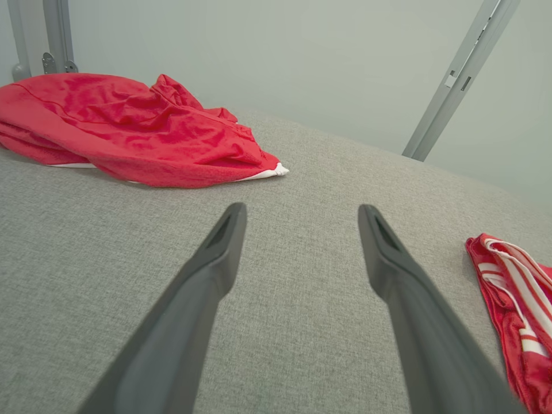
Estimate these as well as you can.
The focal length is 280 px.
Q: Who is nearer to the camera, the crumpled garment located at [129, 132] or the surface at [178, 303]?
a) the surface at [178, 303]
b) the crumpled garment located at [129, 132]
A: a
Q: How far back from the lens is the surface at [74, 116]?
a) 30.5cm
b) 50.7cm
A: a
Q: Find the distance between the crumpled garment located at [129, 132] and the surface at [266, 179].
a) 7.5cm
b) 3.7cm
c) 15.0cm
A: c
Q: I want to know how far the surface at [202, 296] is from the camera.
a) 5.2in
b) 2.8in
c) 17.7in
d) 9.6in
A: b
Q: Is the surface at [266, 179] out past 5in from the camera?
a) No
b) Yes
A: b
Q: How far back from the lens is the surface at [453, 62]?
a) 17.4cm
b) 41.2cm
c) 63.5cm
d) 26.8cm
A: c
